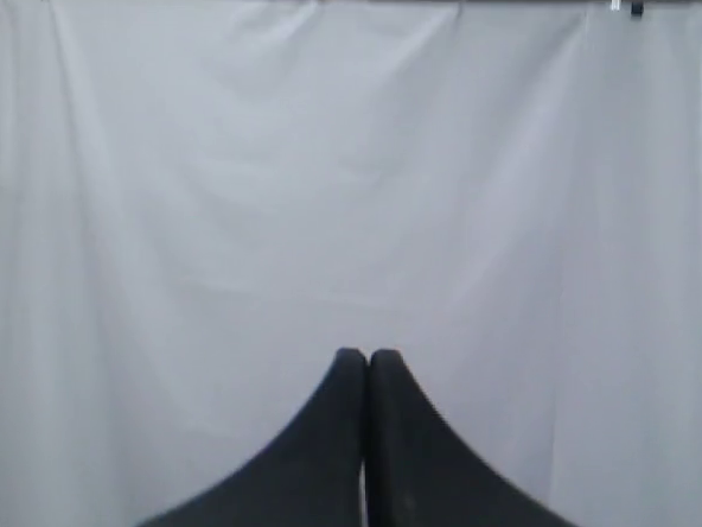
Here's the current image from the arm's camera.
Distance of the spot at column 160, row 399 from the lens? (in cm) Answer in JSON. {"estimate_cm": 77.8}
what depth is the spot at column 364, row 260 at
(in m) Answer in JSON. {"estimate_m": 0.767}
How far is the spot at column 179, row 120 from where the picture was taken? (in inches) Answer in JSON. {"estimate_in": 30.6}
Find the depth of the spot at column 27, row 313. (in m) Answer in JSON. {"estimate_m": 0.797}
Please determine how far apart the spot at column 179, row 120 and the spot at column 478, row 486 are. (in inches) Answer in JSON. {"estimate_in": 30.6}
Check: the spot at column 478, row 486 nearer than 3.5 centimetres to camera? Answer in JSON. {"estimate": false}
